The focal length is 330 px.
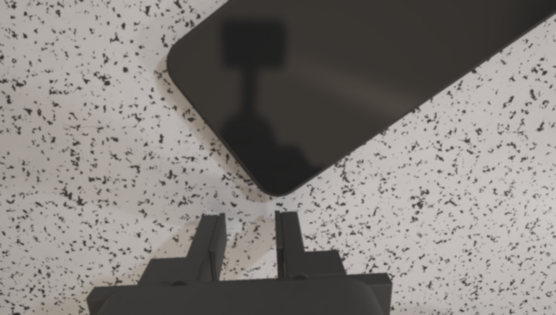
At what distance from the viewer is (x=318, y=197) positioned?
15.2 centimetres

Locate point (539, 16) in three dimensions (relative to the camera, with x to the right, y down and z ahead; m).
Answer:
(0.099, -0.053, 0.126)

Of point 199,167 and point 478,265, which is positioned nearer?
point 199,167

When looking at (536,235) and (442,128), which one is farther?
(536,235)

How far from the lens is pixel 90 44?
126 mm

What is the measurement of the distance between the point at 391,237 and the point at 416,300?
0.140 ft

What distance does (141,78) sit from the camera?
0.430ft

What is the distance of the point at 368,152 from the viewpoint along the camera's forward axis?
0.147 metres

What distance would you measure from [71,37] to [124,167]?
0.053m

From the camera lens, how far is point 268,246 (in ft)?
0.519

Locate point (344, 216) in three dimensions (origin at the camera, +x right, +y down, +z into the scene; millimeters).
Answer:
(31, 28, 156)

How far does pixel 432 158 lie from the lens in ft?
0.492

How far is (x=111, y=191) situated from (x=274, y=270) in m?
0.084

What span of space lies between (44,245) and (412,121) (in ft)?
0.570

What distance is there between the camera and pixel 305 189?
15.1 centimetres

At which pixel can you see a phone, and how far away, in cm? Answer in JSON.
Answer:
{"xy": [331, 72], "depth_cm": 12.7}

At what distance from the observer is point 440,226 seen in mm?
161
